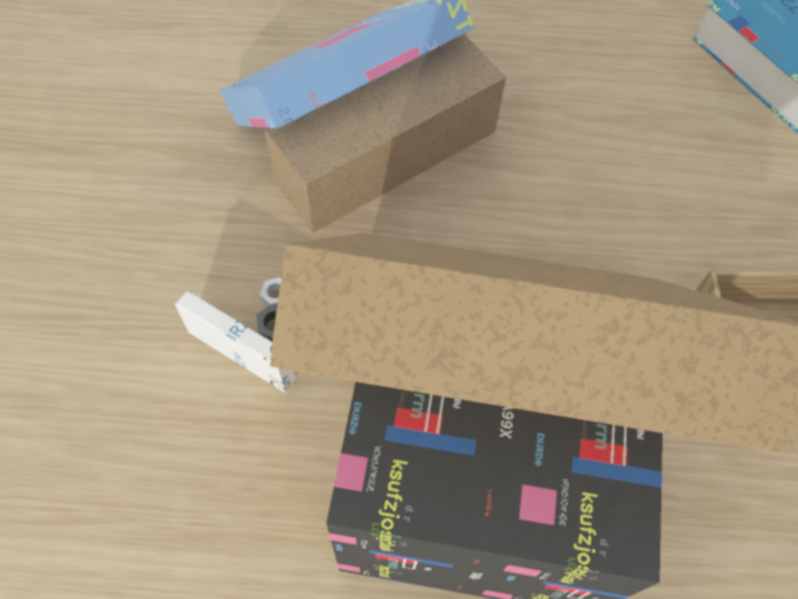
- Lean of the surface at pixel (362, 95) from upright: 90 degrees
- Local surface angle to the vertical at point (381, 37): 45 degrees
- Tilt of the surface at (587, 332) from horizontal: 33 degrees
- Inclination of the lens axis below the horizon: 63 degrees
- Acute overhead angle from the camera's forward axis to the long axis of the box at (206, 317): 61 degrees
